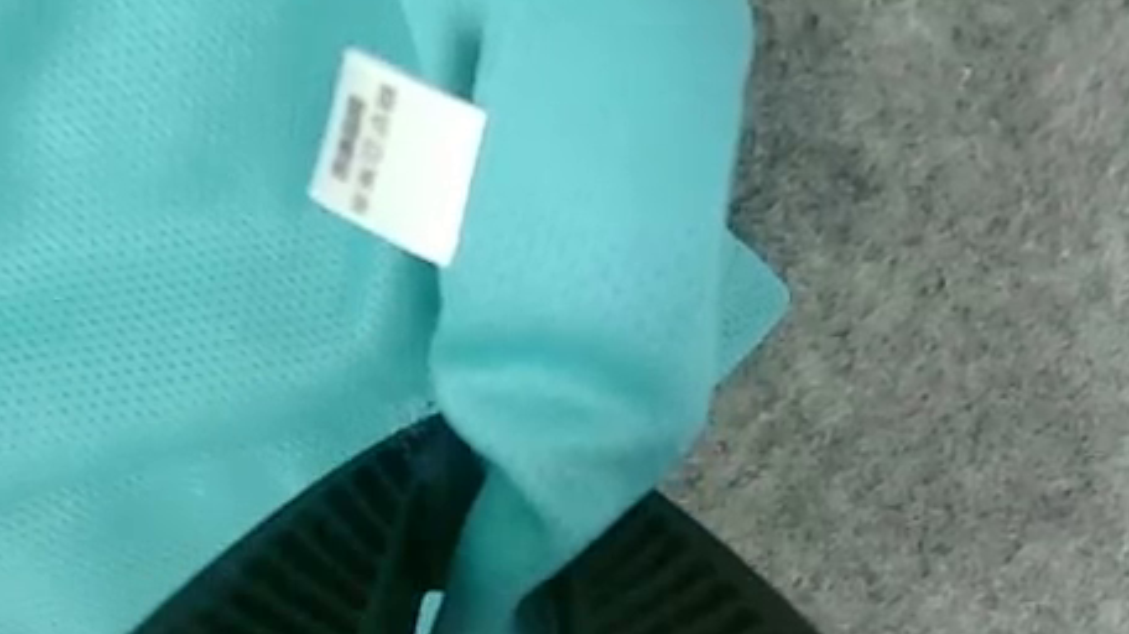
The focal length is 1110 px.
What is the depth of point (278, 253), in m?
0.13
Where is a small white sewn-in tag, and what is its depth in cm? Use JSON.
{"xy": [397, 159], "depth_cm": 12.4}
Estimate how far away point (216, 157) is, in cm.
13.1
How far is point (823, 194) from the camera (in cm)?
16.4
